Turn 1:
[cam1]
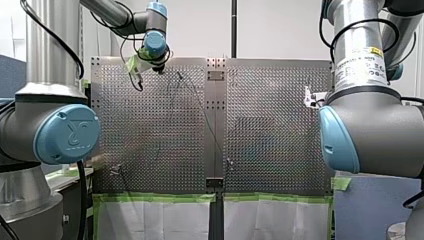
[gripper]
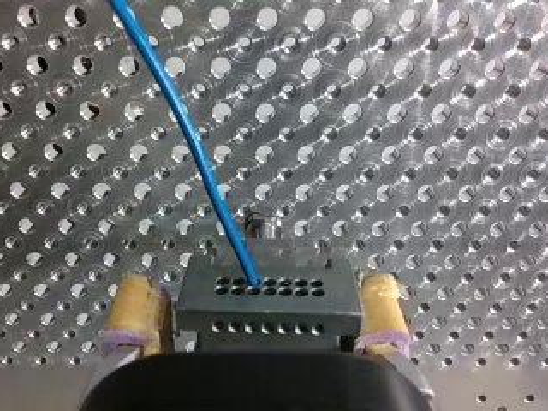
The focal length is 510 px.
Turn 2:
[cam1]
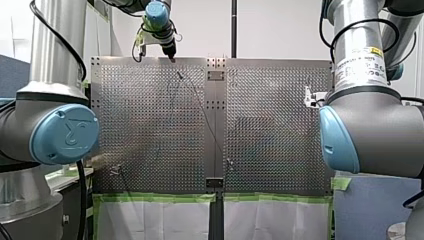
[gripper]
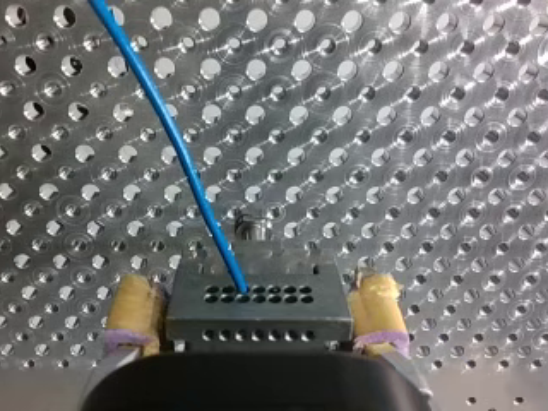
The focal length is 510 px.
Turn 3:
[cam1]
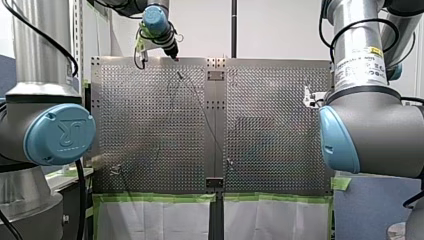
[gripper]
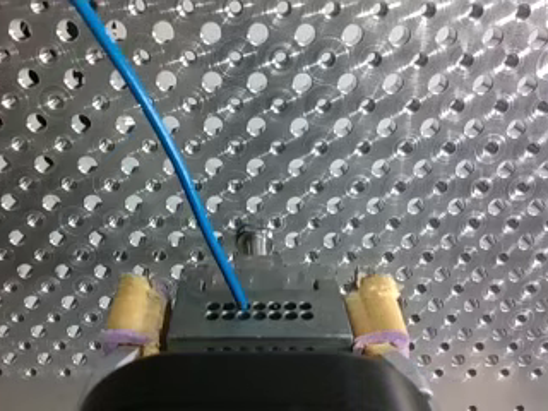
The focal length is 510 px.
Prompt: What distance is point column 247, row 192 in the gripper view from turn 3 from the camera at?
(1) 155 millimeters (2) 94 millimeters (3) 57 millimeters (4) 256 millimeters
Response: 4

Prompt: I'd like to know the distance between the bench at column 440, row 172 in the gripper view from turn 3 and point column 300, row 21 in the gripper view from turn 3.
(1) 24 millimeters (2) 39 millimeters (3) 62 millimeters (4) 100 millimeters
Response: 4

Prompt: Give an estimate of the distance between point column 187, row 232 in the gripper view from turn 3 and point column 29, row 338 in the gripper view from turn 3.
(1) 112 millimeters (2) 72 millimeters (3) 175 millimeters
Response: 1

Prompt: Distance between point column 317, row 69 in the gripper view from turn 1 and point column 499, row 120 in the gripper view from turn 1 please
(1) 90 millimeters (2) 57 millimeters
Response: 1

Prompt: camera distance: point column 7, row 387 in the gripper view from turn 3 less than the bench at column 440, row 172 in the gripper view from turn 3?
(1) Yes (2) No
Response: 2

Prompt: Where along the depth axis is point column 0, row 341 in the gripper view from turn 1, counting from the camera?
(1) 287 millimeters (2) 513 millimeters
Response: 1

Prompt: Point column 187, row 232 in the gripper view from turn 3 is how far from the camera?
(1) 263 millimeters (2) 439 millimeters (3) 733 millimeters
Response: 1

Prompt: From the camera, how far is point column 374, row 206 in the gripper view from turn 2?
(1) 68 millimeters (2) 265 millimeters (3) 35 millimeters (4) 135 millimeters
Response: 2

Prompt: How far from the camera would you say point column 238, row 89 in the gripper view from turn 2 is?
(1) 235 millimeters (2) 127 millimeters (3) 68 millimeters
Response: 1

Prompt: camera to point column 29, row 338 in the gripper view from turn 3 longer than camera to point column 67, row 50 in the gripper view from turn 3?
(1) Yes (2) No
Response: 1

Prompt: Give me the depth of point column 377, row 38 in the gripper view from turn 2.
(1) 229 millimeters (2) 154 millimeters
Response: 1

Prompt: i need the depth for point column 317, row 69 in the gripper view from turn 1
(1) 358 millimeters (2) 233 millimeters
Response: 2

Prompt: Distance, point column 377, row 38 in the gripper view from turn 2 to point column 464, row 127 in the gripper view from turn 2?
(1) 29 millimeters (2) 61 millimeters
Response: 2

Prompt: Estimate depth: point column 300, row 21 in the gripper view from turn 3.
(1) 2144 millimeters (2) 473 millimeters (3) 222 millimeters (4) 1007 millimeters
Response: 3

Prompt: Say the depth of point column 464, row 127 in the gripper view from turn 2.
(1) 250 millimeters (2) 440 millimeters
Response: 1

